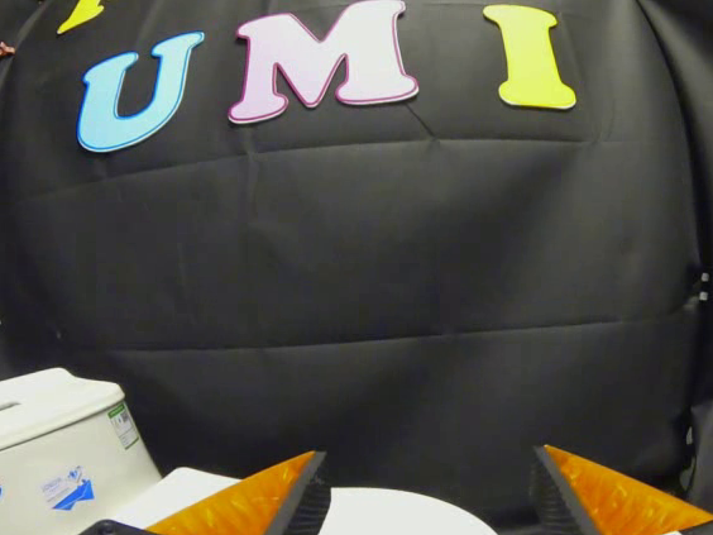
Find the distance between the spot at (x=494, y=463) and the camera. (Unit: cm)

70.9

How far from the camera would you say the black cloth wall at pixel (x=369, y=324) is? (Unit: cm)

72.0

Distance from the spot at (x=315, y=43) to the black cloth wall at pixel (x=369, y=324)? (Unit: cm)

65.3

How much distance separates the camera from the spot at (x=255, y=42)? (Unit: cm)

72.5

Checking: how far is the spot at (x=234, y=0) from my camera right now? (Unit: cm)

73.1

